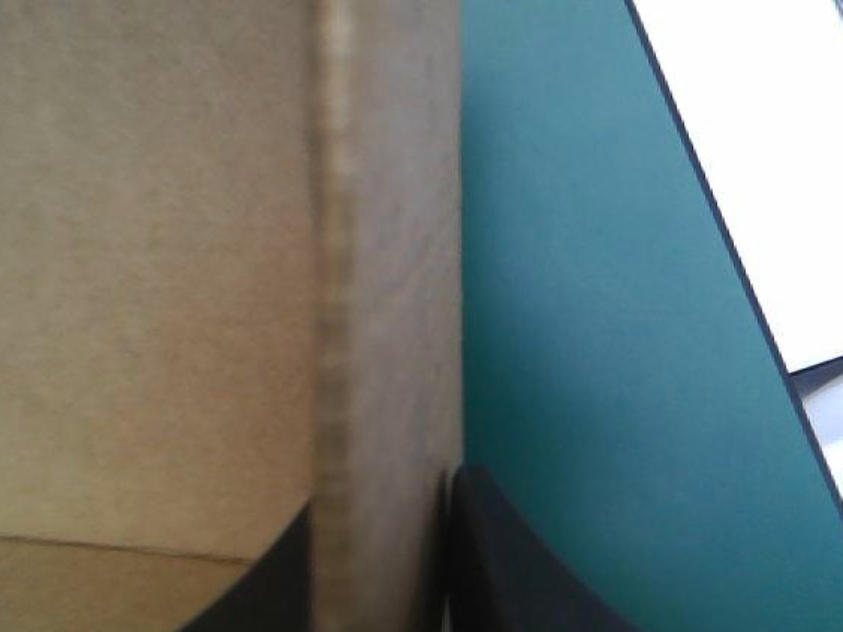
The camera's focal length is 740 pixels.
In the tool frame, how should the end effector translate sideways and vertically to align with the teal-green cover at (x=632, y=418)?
right by 7.2 cm, down by 3.7 cm
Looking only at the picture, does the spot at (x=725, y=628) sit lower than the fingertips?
yes
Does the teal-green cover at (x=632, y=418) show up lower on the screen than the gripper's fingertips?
no
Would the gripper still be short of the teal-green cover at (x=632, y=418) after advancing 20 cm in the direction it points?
no
